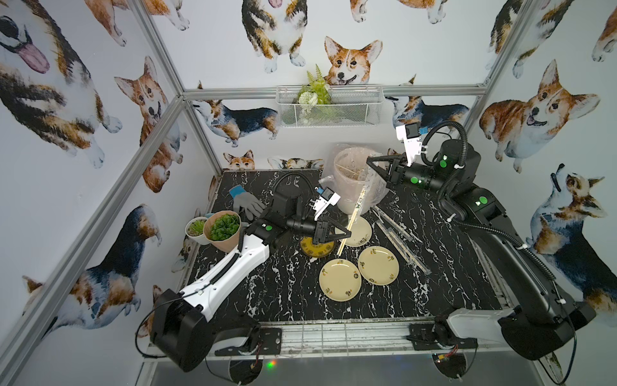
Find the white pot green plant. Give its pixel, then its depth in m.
(194, 227), 0.895 m
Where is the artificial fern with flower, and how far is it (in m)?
(315, 101), 0.831 m
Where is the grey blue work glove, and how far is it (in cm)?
(241, 198), 113.7 cm
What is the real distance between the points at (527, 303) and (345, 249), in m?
0.61
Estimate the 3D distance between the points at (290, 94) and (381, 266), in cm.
74.4
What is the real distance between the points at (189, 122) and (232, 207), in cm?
40.1
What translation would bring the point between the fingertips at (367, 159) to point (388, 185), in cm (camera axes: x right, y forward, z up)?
3.6, -5.7, -6.6
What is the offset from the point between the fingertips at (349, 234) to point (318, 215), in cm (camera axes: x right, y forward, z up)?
-8.4, -3.0, 5.4
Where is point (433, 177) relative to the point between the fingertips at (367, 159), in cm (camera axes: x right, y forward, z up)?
12.4, -9.1, -4.8
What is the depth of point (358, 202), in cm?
64.7
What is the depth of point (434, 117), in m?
1.08
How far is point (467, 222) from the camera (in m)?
0.46
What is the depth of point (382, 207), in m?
1.08
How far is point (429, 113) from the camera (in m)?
1.06
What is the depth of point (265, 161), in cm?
125.8
